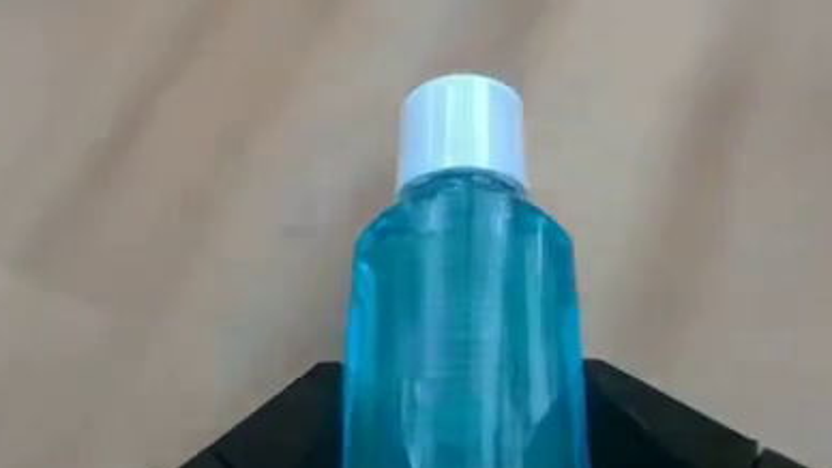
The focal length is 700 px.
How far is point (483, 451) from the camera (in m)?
0.086
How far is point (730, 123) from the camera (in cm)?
15.5
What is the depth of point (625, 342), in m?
0.135
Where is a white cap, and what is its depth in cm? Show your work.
Pixel: (459, 112)
Edge pixels: (402, 132), (522, 128)
Span in pixels = √((522 - 402)² + (132 - 128)²) = 120 px
Actual span ≈ 2.0 cm
Depth = focal length × actual span / span in pixels = 700 × 2.0 / 120 = 11.7 cm
